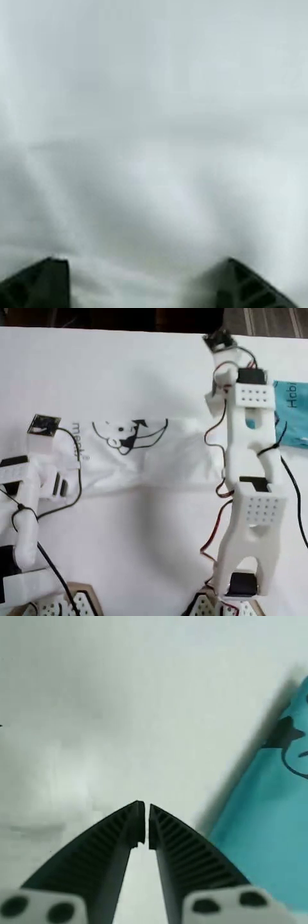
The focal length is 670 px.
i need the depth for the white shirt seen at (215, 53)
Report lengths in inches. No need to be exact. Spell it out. Five inches
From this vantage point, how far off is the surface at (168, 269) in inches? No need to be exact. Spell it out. Five inches
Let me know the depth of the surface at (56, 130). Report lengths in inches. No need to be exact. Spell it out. Five inches
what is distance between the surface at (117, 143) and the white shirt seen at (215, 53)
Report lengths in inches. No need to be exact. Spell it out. One inch
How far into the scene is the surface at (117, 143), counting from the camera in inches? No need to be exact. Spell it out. Five inches
